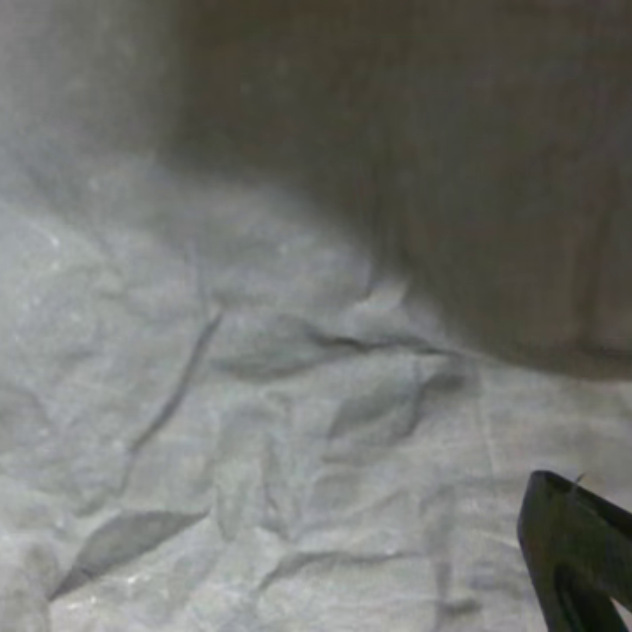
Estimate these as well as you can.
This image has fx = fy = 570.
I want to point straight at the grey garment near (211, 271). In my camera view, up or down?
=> up
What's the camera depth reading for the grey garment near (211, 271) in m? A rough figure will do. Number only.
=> 0.17
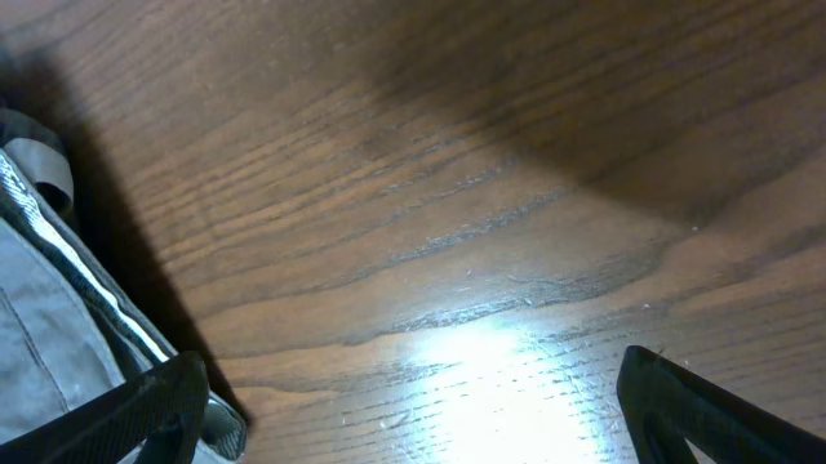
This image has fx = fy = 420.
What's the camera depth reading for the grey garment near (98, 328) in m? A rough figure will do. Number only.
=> 0.21
